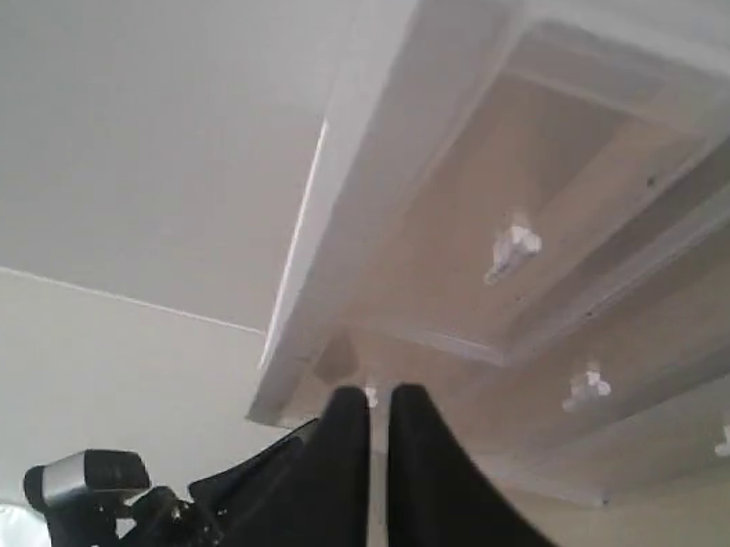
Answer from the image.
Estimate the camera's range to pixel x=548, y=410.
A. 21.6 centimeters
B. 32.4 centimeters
B
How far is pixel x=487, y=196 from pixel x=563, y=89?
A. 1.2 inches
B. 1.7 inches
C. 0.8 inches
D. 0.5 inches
B
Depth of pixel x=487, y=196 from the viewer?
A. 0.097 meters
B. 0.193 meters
B
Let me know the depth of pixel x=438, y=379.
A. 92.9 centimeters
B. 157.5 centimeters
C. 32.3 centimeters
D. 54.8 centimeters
C
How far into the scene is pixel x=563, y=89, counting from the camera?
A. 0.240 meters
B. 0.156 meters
B
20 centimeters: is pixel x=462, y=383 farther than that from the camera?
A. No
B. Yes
B
